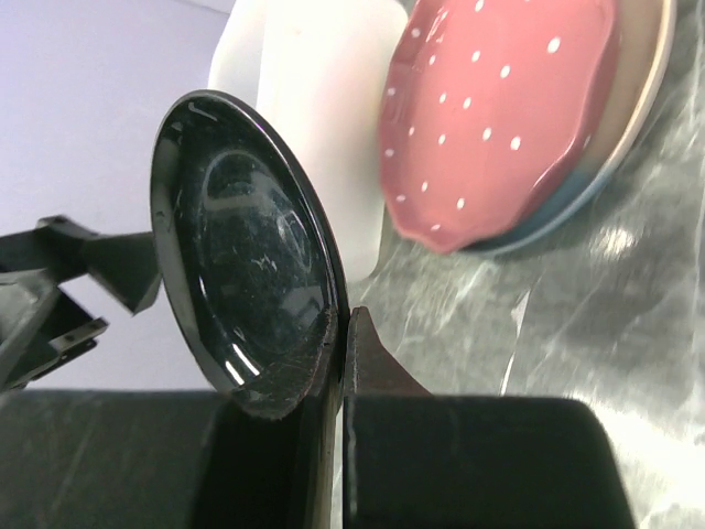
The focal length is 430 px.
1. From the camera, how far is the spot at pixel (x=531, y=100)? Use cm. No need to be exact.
Seen from the camera, the spot at pixel (x=531, y=100) lies at a depth of 23 centimetres.
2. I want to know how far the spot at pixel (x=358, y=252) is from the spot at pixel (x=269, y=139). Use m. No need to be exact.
The spot at pixel (x=358, y=252) and the spot at pixel (x=269, y=139) sit about 0.24 metres from each other.
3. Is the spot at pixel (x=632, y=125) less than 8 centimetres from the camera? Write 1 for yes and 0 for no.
0
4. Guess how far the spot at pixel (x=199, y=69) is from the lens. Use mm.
Along the camera's viewing axis, the spot at pixel (x=199, y=69) is 634 millimetres out.
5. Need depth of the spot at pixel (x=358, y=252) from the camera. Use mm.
Measured from the camera, the spot at pixel (x=358, y=252) is 377 millimetres away.
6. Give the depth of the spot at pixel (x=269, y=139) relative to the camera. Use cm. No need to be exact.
Measured from the camera, the spot at pixel (x=269, y=139) is 14 centimetres away.
